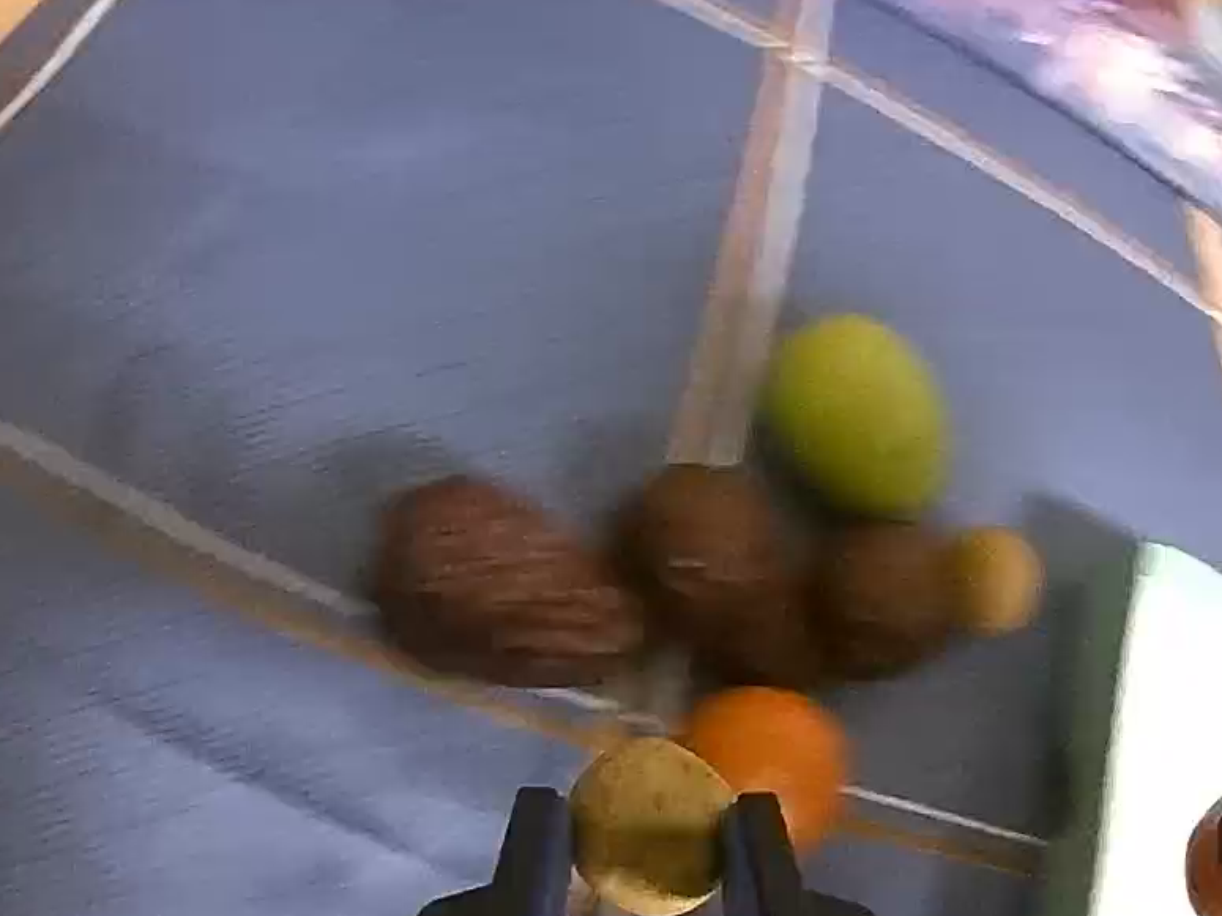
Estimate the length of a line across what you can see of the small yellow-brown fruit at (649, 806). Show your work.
Physical size ≈ 2.3 cm
Edges: (629, 914), (663, 737)
Apparent size = √((663 − 629)² + (914 − 737)²) = 180 px
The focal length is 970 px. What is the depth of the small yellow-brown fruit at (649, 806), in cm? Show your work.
Distance = focal length × physical size ÷ apparent size = 970 × 2.3 ÷ 180 = 12.4 cm
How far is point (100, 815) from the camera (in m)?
0.151
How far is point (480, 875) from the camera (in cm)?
17.1
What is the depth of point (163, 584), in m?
0.169
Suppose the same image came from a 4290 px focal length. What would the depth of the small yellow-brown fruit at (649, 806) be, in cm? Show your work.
Distance = focal length × physical size ÷ apparent size = 4290 × 2.3 ÷ 180 = 54.8 cm
